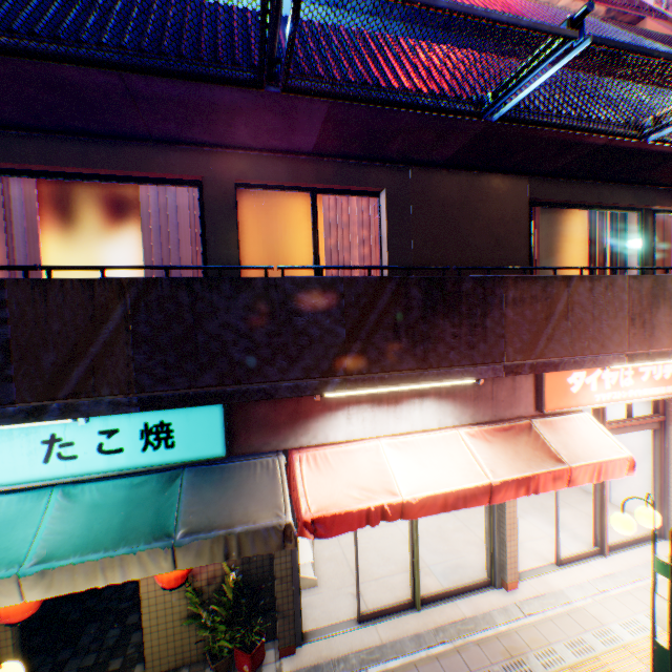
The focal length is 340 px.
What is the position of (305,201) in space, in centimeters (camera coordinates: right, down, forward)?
(-48, -208, 517)

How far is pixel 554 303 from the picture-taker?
167 inches

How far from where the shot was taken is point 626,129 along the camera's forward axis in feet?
15.2

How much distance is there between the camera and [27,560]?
3.21m

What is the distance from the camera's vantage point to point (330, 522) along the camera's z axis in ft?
12.9

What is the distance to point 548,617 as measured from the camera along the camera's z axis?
545 centimetres

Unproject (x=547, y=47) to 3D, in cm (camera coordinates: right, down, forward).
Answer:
(184, -251, 293)

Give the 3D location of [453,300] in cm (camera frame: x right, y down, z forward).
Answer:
(135, -41, 387)

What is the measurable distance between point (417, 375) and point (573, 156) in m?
4.35

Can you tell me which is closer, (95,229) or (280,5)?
(280,5)

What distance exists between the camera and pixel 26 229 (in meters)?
4.20

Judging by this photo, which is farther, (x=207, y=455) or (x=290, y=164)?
(x=290, y=164)

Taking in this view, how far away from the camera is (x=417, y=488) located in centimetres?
434

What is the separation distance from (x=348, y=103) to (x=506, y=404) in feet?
15.8

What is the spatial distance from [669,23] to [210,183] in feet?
49.4

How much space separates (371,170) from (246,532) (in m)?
5.00

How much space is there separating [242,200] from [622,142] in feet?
17.9

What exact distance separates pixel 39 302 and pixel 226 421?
7.35 feet

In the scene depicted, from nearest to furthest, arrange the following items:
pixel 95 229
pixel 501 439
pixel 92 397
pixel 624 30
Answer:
pixel 92 397
pixel 95 229
pixel 501 439
pixel 624 30

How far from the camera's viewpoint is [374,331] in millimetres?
3633

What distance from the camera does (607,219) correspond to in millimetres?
6992

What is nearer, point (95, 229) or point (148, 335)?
point (148, 335)

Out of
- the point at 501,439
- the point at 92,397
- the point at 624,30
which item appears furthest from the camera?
the point at 624,30
